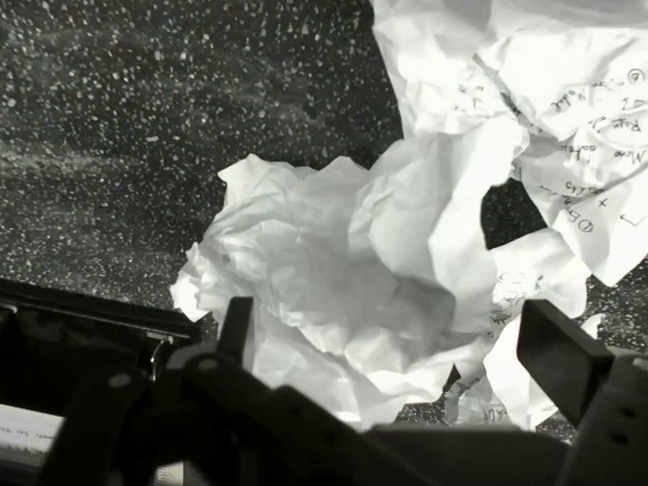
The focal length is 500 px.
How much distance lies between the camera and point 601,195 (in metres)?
0.198

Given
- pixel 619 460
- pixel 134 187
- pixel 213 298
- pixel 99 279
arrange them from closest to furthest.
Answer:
pixel 619 460, pixel 213 298, pixel 134 187, pixel 99 279

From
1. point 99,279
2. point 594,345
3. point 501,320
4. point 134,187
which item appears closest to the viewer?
point 594,345

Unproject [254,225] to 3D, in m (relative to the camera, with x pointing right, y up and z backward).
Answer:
(-0.032, 0.008, -0.222)

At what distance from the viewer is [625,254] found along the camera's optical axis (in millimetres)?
204

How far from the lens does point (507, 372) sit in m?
0.234

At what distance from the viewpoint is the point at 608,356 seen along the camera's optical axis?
4.91 inches

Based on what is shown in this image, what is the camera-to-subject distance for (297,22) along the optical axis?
8.21 inches

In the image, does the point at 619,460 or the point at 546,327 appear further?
the point at 546,327

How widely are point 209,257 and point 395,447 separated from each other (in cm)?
14.8

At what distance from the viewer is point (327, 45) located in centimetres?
21.4

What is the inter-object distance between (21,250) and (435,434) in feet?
1.002

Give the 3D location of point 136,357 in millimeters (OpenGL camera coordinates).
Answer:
(-130, -79, -335)

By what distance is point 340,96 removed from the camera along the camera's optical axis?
22.7cm

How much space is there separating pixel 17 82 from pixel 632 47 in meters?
0.269

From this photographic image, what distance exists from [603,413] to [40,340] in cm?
35.3

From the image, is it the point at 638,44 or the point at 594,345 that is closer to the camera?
the point at 594,345

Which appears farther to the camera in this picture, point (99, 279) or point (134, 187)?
point (99, 279)

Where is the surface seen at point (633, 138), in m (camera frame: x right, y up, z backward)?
(0.114, 0.039, -0.191)

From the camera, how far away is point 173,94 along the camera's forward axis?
233 mm

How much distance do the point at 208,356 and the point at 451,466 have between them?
0.193 feet

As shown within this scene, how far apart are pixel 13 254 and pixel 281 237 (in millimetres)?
208

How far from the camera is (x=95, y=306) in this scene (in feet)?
1.067
